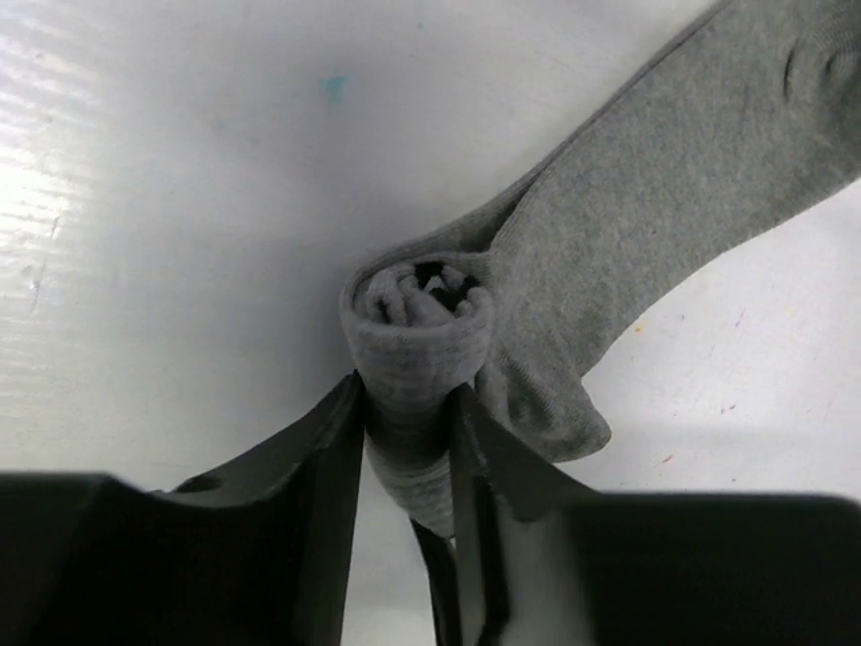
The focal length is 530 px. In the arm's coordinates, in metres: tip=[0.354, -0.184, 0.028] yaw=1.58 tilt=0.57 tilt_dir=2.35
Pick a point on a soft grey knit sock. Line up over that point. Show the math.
Soft grey knit sock: pixel (733, 133)
Spot straight below the gripper: (407, 388)
Offset right in the image ≈ 0.121 m
Offset up in the image ≈ 0.061 m
Image right, in the arm's axes = (cos(yaw), sin(yaw)) = (cos(1.58), sin(1.58)) = (-0.009, 1.000)
Image up, in the arm's axes = (-sin(yaw), cos(yaw)) = (-1.000, -0.009)
Move = offset right * image right + offset up * image up = 0.121 * (-0.009, 1.000) + 0.061 * (-1.000, -0.009) = (-0.062, 0.120) m
Target = tip + move = (0.354, -0.184) + (-0.062, 0.120) = (0.292, -0.064) m
Distance to move = sqrt((-0.062)^2 + 0.120^2) = 0.135 m
Lined up before moving (within 0.02 m)? 0.135 >= 0.02, so no
